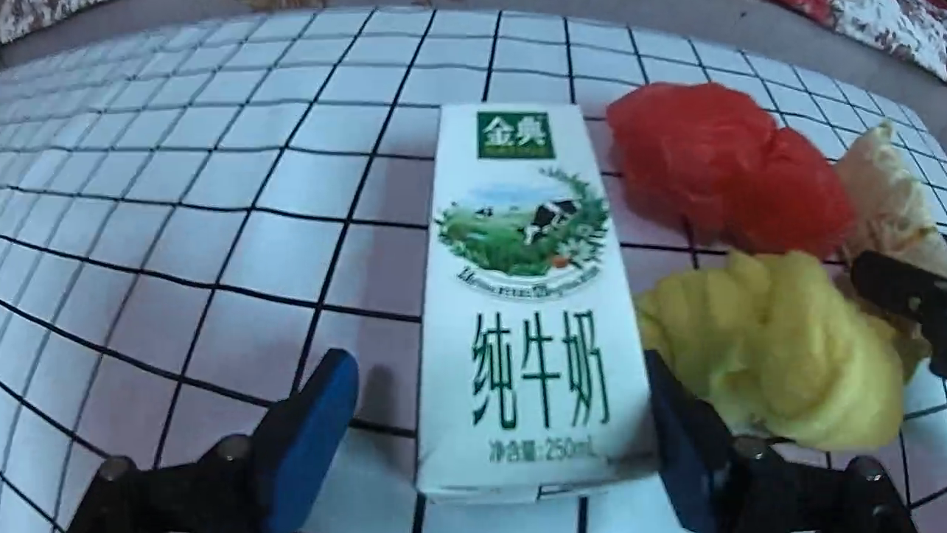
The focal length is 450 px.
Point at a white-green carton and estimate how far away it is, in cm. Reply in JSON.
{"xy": [532, 364], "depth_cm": 10.0}
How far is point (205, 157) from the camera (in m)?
0.19
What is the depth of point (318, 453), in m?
0.08
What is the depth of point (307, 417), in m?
0.08
